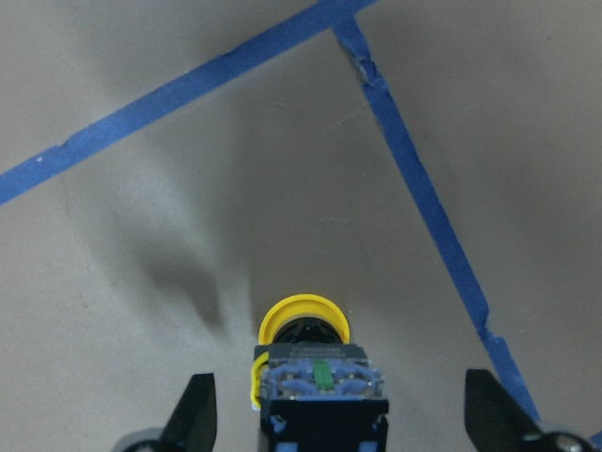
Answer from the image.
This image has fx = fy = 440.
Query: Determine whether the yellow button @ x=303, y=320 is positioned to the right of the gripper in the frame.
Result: no
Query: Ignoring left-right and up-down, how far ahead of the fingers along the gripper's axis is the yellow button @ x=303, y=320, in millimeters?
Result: 14mm from the fingertips.
